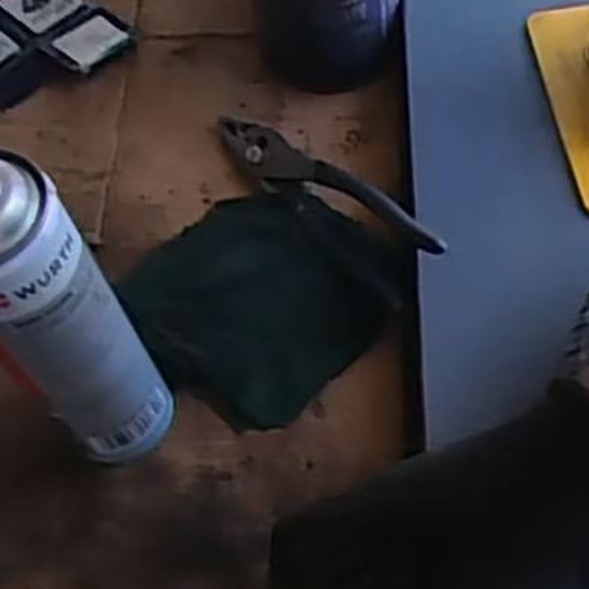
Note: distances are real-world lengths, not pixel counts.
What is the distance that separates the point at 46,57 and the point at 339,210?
0.821ft

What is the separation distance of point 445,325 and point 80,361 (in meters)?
1.058

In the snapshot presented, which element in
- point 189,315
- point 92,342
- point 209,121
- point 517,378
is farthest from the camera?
point 517,378

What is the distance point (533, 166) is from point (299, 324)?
1167 millimetres

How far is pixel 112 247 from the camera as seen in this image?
653mm

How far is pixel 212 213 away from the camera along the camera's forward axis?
0.654 meters

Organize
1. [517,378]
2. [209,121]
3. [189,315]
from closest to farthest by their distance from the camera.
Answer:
1. [189,315]
2. [209,121]
3. [517,378]

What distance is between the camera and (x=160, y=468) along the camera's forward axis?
0.564m

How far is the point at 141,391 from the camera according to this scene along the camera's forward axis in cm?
53.5

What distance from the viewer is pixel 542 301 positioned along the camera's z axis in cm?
149.0

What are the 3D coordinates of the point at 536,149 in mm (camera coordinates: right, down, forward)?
(416, -249, 1688)

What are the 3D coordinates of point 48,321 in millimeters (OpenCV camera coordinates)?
(-106, 13, 443)

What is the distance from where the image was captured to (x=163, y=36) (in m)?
0.755

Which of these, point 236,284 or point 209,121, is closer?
point 236,284

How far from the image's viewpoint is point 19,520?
556 millimetres

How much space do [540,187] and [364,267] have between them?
1.113 metres

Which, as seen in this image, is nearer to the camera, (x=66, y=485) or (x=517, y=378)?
(x=66, y=485)

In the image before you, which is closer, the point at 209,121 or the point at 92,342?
the point at 92,342

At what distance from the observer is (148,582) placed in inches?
20.67

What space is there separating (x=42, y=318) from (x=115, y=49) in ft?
1.151

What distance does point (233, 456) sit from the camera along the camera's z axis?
0.560 meters

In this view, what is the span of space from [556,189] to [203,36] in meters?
1.018

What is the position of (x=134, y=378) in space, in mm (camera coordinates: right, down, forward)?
(-83, 44, 523)
